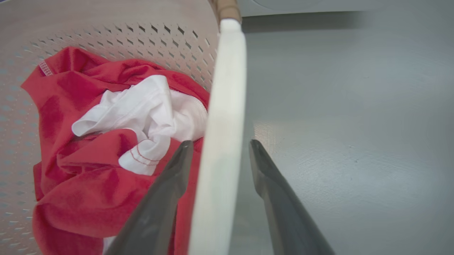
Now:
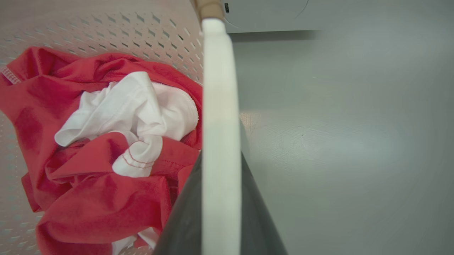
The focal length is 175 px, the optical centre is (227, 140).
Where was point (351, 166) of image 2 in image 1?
[360, 199]
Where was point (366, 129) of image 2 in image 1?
[374, 157]
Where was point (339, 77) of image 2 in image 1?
[341, 102]
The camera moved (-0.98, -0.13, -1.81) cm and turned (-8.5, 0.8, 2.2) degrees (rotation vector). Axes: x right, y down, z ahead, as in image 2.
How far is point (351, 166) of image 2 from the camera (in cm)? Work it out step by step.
Same point in image 1: (360, 199)
Lens distortion: small
With the camera's turn undone = (360, 199) rotated by (8.5, -0.8, -2.2) degrees = (353, 166)
Shift in x = 353 − 351 = 2 px, too small to triangulate
Depth ≈ 20.4 cm
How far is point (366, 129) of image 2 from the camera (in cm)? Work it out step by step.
Same point in image 1: (374, 157)
Lens distortion: small
With the camera's turn undone = (374, 157) rotated by (8.5, -0.8, -2.2) degrees = (370, 125)
Shift in x = 370 − 366 = 4 px, too small to triangulate
Depth ≈ 20.5 cm
